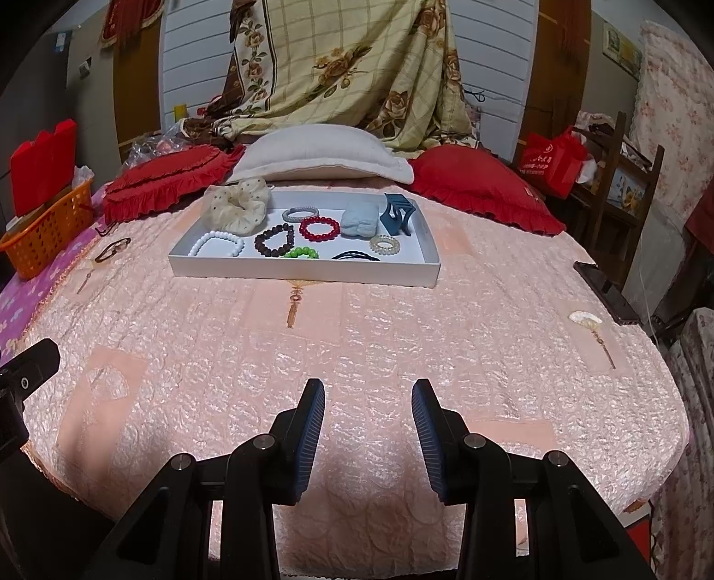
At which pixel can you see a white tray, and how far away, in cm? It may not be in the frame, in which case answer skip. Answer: (306, 272), 32 centimetres
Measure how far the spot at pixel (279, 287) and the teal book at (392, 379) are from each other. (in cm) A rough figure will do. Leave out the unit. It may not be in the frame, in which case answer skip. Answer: skip
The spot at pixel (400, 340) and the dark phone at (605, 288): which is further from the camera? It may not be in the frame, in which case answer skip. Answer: dark phone at (605, 288)
